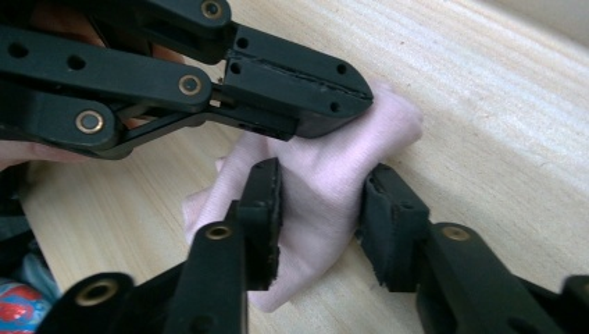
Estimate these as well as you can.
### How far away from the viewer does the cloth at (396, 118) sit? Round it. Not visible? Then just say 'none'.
0.08 m.

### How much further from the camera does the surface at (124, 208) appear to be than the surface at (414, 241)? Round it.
0.09 m.

